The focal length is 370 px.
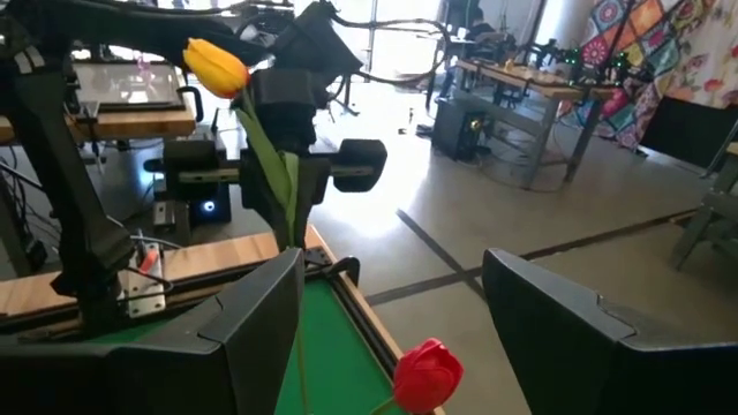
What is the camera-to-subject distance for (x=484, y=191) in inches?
119.67

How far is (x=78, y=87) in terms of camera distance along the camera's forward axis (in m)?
1.50

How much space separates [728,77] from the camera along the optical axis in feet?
11.20

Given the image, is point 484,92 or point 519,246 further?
point 484,92

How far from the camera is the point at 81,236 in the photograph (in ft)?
1.62

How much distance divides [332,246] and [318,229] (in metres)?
0.19

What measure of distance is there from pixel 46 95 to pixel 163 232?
59.77 inches

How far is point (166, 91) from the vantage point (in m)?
1.60

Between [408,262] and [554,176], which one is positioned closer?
[408,262]

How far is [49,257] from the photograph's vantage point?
144.8cm

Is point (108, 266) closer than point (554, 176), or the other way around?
point (108, 266)

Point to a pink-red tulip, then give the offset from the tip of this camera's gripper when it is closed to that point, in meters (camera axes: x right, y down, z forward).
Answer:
[427,371], offset (0.022, 0.072, 0.091)

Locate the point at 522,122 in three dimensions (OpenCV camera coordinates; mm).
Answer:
(1280, -670, 3054)

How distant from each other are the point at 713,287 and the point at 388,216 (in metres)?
1.99

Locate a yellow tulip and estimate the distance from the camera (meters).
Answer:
(217,66), 0.260 meters

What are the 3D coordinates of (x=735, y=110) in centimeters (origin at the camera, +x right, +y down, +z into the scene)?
(339.4, -86.7, 340.8)

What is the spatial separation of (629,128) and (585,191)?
160.2cm

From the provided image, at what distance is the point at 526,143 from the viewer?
3.30 meters

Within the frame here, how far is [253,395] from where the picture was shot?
0.07 meters
